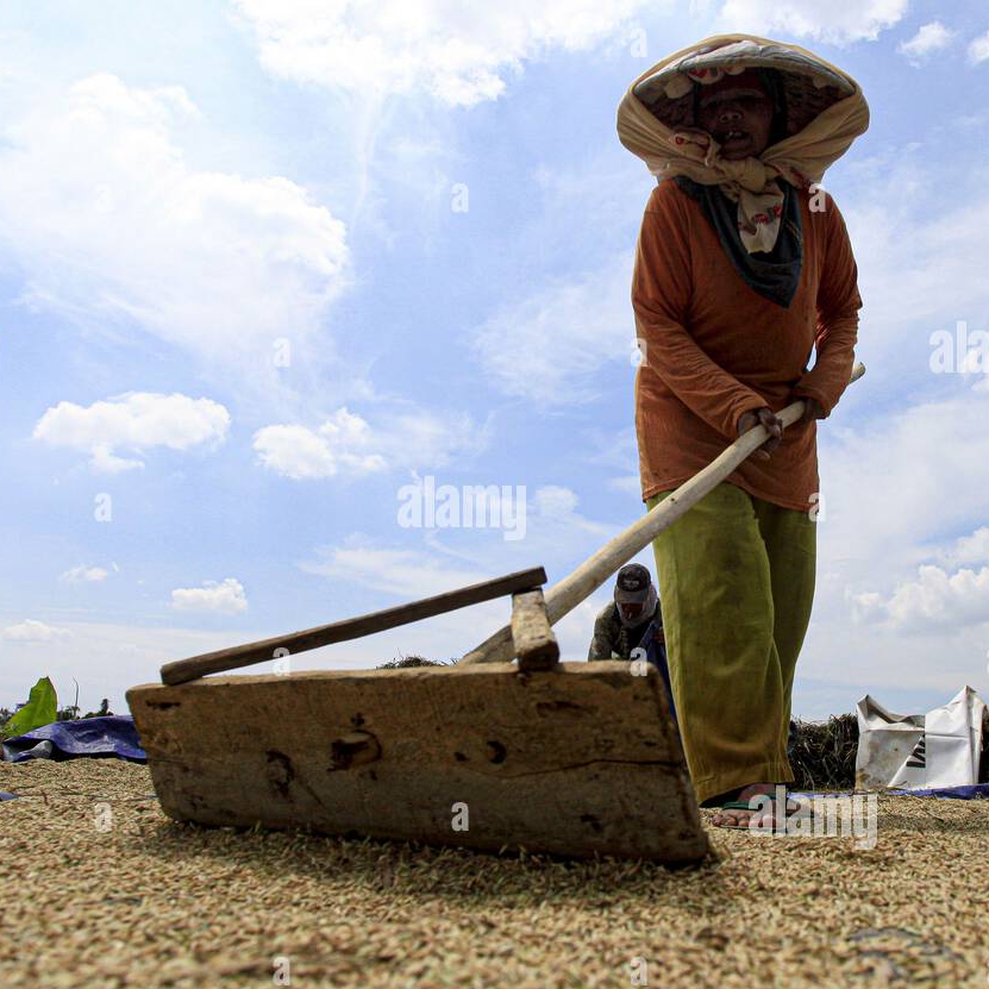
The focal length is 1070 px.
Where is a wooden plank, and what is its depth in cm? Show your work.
Location: (431, 756)
Edges: (143, 737), (687, 775)
Size in pixels = sqrt((687 - 143)^2 + (775 - 737)^2) = 545 px
True size: about 76.0 cm
Distance from the camera = focal length * true size / size in pixels = 1070 * 76.0 / 545 = 149.2 cm
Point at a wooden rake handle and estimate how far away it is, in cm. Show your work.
Location: (640, 534)
Edges: (461, 664), (863, 364)
Size in pixels = sqrt((863 - 461)^2 + (664 - 364)^2) = 502 px
True size: about 87.1 cm
Distance from the camera = focal length * true size / size in pixels = 1070 * 87.1 / 502 = 185.7 cm
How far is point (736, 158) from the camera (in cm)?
230.7
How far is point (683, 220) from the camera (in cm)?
233.1
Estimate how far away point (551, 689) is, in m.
1.391
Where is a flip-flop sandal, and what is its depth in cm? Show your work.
Location: (753, 809)
Edges: (705, 819), (800, 809)
Size in pixels = sqrt((800 - 705)^2 + (819 - 809)^2) = 96 px
True size: about 18.0 cm
Distance from the camera = focal length * true size / size in pixels = 1070 * 18.0 / 96 = 200.6 cm
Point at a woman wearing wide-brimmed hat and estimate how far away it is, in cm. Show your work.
Location: (736, 376)
Edges: (736, 822), (742, 36)
Size in pixels = sqrt((742 - 736)^2 + (822 - 36)^2) = 786 px
True size: about 171.4 cm
Distance from the camera = focal length * true size / size in pixels = 1070 * 171.4 / 786 = 233.3 cm
